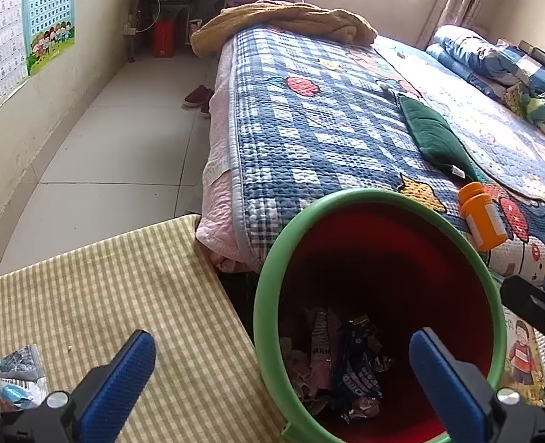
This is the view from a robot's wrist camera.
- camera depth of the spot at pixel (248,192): 37.5cm
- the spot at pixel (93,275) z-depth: 31.0cm
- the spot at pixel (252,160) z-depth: 41.7cm
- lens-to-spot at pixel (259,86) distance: 60.0cm
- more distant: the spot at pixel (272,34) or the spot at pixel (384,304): the spot at pixel (272,34)
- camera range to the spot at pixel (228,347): 28.8cm
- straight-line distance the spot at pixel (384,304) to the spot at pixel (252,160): 26.7cm
